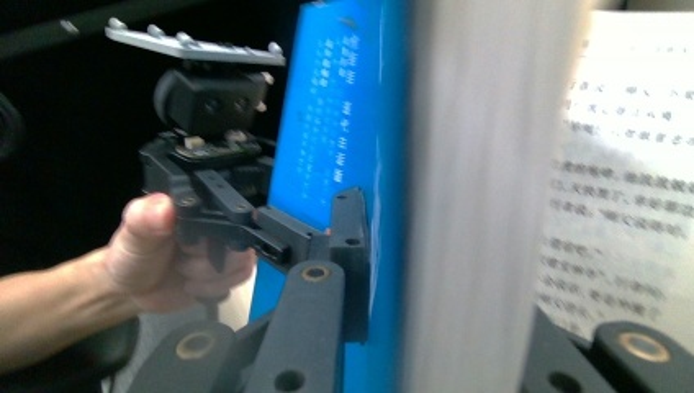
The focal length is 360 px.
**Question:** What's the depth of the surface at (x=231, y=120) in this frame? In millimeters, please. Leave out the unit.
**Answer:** 216

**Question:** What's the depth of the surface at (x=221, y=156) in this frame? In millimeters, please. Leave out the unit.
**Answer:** 202

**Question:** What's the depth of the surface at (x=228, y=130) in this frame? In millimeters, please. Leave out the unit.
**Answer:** 218

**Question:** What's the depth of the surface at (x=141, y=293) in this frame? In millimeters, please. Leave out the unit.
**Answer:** 243

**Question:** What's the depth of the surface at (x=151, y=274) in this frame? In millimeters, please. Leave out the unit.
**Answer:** 229

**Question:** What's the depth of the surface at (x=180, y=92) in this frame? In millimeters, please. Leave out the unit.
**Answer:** 196

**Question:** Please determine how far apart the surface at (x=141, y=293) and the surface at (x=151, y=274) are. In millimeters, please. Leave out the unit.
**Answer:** 26

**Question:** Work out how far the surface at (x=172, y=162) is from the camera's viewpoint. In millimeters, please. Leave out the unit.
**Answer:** 188

